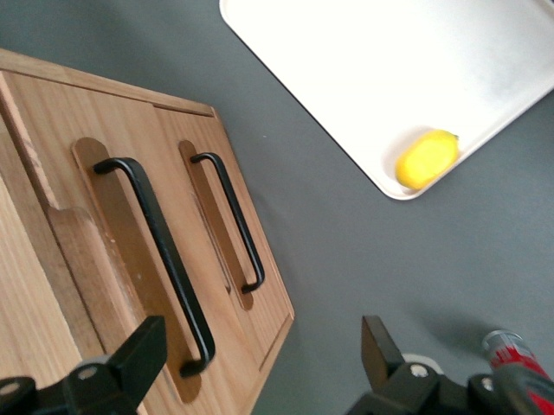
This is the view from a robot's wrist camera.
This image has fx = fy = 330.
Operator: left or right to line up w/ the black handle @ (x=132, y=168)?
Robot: left
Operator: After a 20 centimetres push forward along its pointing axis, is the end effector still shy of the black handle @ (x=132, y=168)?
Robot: nope
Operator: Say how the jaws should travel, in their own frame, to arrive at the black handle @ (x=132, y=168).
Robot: left by 9.2 centimetres, up by 7.1 centimetres, forward by 8.1 centimetres
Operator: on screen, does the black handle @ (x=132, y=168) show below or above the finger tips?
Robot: above
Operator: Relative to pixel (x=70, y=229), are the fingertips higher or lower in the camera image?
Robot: lower
